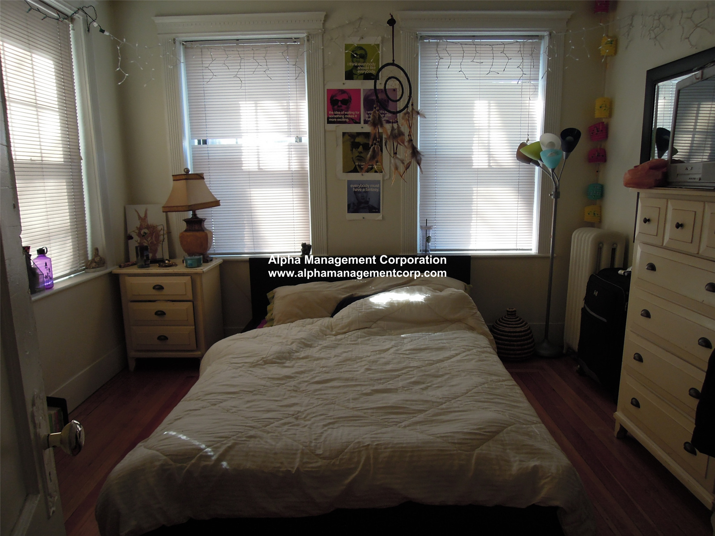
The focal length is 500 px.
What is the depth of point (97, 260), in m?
3.179
